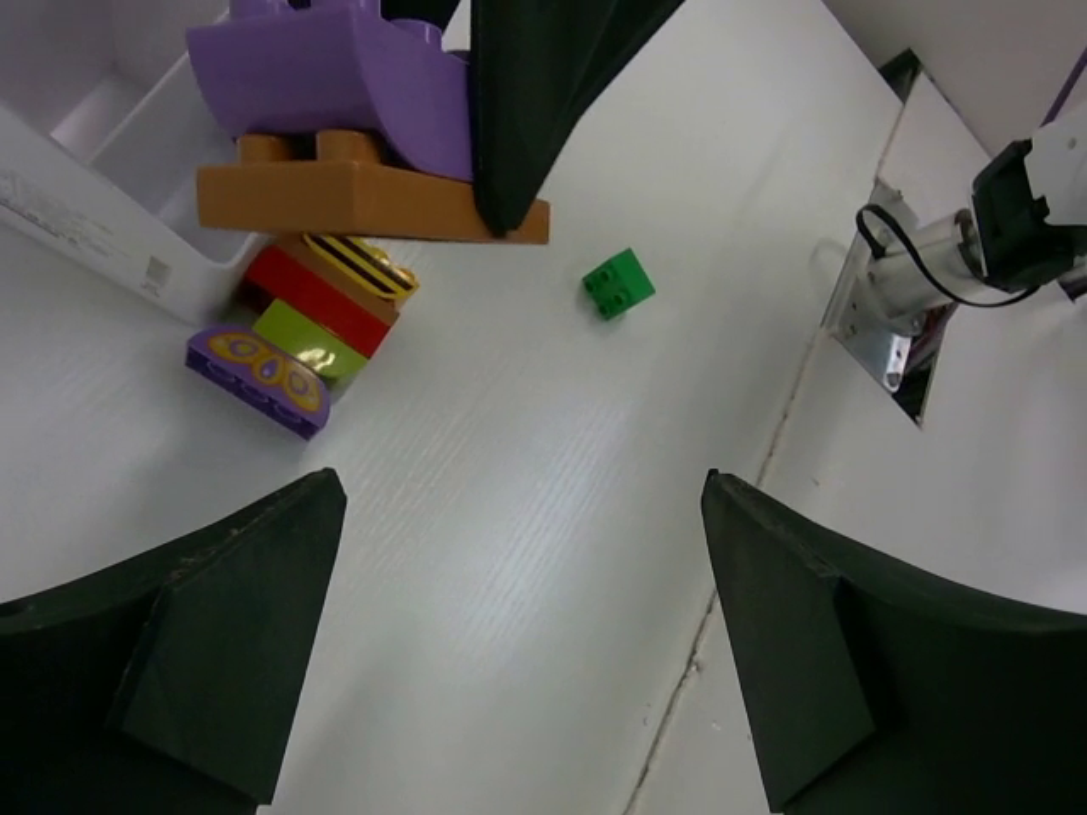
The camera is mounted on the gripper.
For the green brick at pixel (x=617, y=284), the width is 1.4 inches.
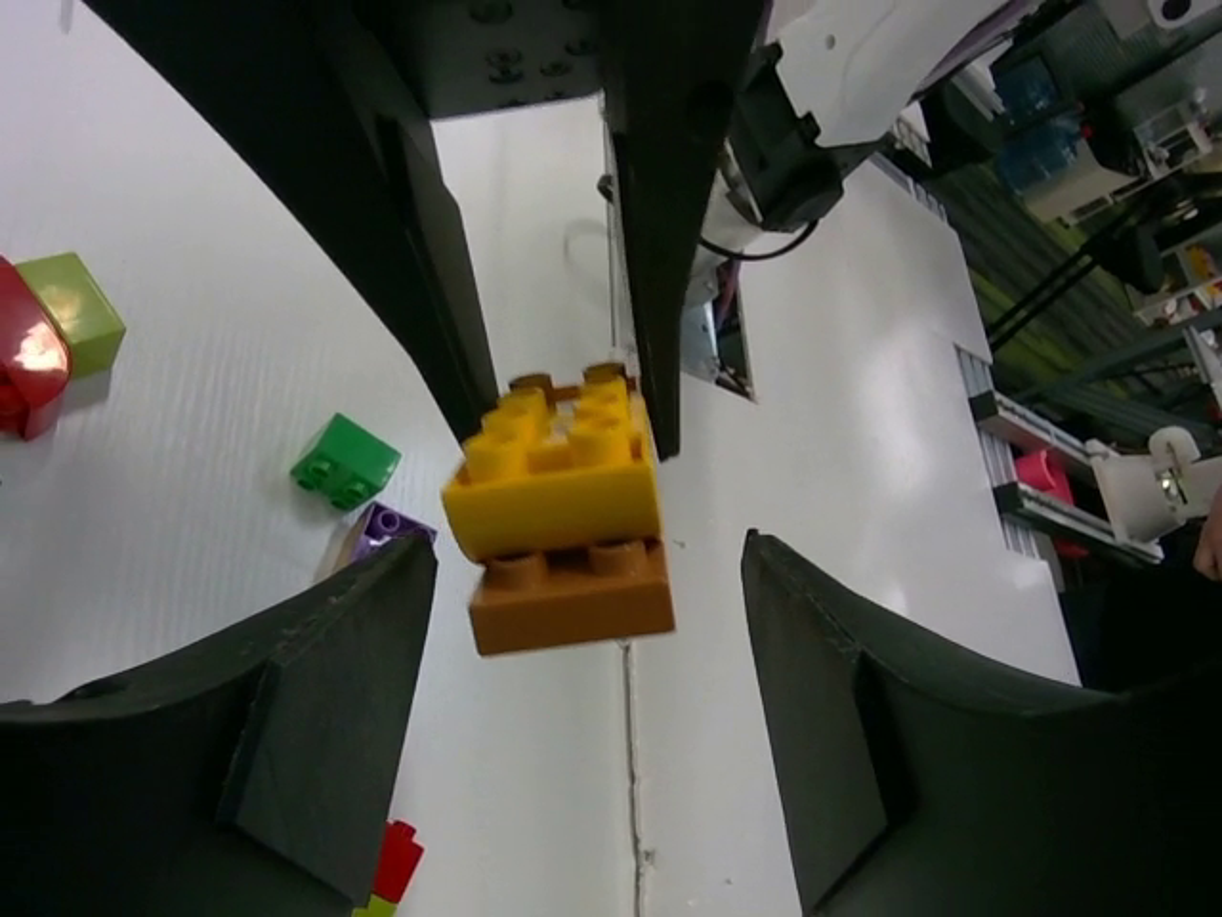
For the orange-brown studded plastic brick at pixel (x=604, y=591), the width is 0.6 inches.
